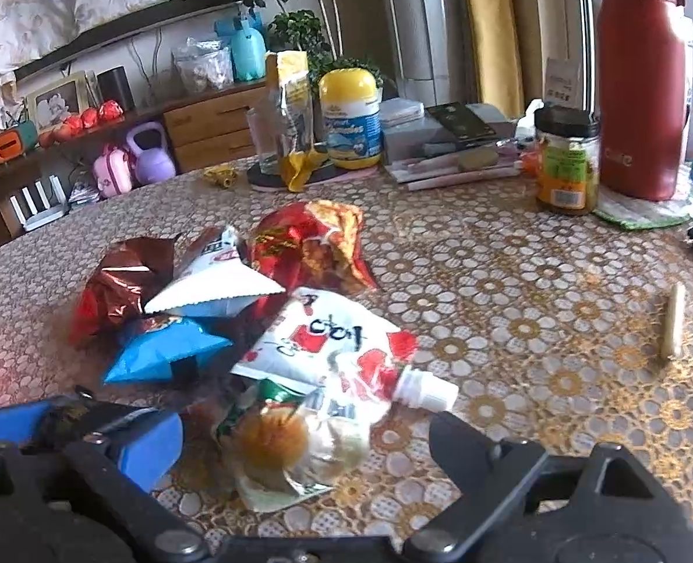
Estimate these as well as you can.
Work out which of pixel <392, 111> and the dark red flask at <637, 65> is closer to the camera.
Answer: dark red flask at <637, 65>
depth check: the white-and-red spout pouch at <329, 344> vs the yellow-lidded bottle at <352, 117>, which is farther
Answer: yellow-lidded bottle
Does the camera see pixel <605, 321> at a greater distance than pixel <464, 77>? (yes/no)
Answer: no
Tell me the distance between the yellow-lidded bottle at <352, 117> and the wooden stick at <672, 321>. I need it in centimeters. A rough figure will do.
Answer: 35
